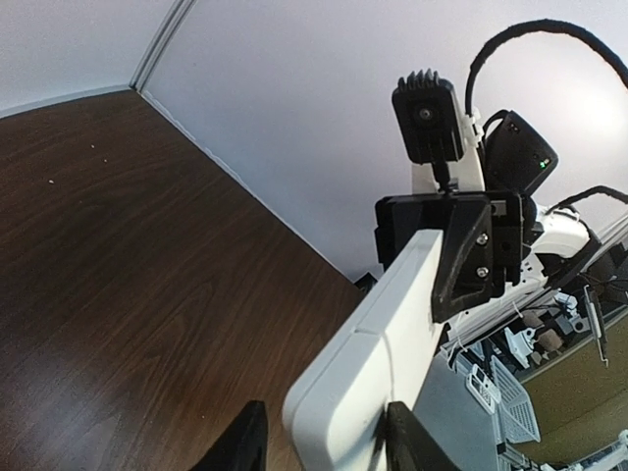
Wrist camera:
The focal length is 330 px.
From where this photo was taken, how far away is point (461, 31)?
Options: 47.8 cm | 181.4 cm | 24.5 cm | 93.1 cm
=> 47.8 cm
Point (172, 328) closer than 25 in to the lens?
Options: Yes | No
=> Yes
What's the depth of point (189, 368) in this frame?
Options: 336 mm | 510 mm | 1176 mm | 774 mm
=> 336 mm
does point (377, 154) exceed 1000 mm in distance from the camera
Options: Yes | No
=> No
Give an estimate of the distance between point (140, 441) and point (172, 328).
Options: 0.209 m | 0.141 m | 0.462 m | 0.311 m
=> 0.141 m
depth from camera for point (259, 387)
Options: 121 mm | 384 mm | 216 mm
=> 384 mm
